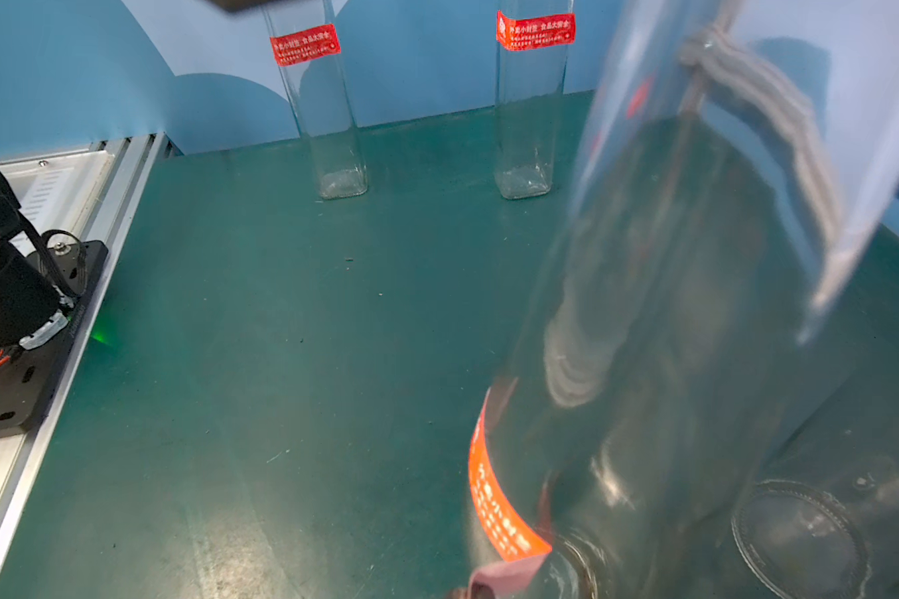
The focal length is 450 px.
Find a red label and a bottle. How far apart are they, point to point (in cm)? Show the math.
Red label: pixel (539, 32), depth: about 35.7 cm
Bottle: pixel (305, 44), depth: about 37.5 cm
Offset across the image: about 19.4 cm
Depth offset = 37.5 - 35.7 = 1.8 cm
Total distance = sqrt(offset across the image^2 + depth offset^2) = sqrt(19.4^2 + 1.8^2) = 19.5 cm
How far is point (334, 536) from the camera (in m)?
0.277
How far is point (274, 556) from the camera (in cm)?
27.2
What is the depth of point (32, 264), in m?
0.361
